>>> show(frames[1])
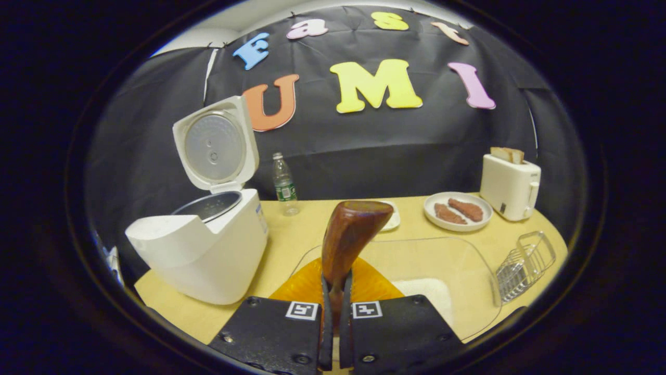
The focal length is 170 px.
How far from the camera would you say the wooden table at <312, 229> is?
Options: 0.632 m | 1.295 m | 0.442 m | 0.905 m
0.442 m
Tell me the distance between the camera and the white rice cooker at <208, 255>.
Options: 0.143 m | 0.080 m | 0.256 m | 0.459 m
0.143 m
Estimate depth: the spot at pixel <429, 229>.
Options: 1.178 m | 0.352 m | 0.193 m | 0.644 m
0.352 m
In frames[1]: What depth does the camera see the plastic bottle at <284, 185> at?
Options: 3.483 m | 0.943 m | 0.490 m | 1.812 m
0.490 m
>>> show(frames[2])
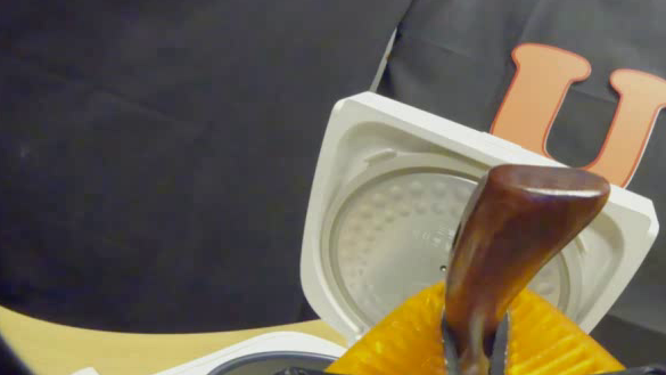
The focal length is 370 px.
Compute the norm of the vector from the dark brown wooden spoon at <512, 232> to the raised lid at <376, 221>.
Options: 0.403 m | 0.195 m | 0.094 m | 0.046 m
0.195 m
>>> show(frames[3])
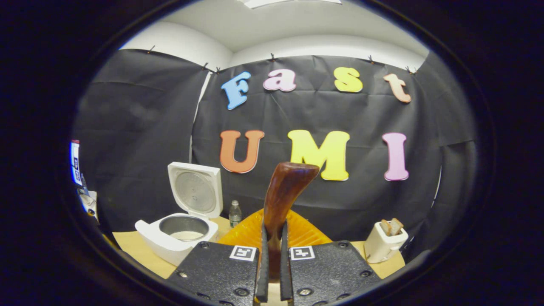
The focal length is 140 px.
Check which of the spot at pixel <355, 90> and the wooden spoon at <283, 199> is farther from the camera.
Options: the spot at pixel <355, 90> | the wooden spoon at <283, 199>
the spot at pixel <355, 90>
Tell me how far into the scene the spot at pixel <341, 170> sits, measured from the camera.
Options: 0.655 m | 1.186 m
0.655 m
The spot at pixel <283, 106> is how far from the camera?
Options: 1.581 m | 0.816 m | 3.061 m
0.816 m
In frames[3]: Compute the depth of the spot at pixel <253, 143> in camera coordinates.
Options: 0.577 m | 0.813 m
0.813 m
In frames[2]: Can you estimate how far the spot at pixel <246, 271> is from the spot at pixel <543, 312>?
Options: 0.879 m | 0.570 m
0.879 m
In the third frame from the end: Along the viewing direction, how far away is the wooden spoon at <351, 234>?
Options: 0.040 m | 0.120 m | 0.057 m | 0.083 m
0.083 m
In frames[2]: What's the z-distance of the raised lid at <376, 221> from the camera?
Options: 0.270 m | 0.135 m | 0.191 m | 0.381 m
0.270 m
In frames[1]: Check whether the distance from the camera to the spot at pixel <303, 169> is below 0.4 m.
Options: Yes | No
No
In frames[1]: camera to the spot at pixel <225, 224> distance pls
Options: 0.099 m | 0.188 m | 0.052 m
0.188 m
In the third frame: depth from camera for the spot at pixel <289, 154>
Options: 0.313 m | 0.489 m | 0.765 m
0.765 m
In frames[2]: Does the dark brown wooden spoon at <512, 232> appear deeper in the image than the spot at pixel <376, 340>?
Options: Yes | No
No
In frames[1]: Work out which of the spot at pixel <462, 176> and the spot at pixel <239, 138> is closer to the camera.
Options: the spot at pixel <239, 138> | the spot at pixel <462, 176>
the spot at pixel <239, 138>
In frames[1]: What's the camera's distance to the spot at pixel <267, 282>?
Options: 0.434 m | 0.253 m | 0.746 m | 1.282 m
0.253 m
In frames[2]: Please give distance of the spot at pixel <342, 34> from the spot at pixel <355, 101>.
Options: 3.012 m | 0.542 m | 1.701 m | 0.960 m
0.542 m
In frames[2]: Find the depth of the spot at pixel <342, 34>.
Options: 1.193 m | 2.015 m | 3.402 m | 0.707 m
0.707 m
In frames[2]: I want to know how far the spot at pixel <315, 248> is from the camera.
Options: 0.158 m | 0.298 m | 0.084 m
0.298 m
